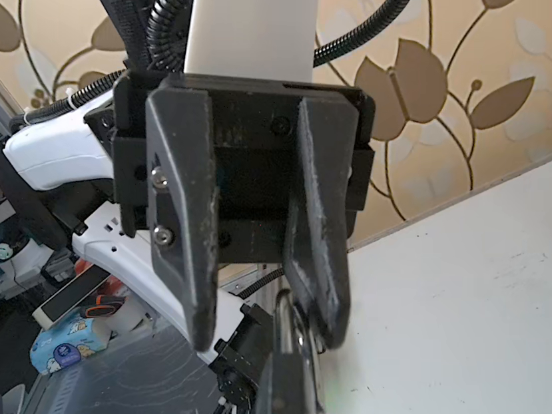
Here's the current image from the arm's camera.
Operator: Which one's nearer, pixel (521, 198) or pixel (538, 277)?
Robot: pixel (538, 277)
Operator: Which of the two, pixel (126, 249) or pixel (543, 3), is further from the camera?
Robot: pixel (543, 3)
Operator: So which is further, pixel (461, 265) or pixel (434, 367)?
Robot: pixel (461, 265)
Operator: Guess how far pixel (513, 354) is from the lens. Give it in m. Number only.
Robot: 0.490
